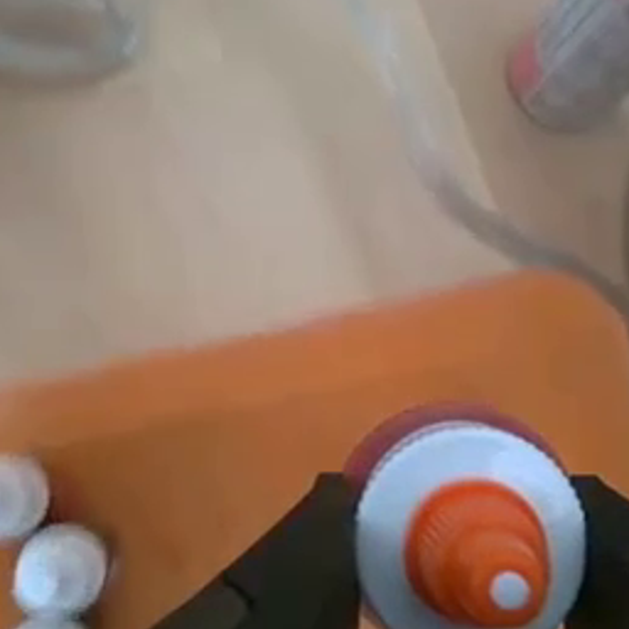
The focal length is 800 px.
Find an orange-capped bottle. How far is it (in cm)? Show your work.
Position in the image: (465, 534)
Edge pixels: (358, 548), (584, 517)
Size in pixels = √((584 - 358)² + (548 - 517)²) = 228 px
Physical size ≈ 2.6 cm
Distance = focal length · physical size / size in pixels = 800 · 2.6 / 228 = 9.1 cm
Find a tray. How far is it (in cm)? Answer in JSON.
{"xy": [210, 475], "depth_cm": 21.3}
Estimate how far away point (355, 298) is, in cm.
22.4
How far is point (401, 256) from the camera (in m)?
0.227
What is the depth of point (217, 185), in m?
0.217
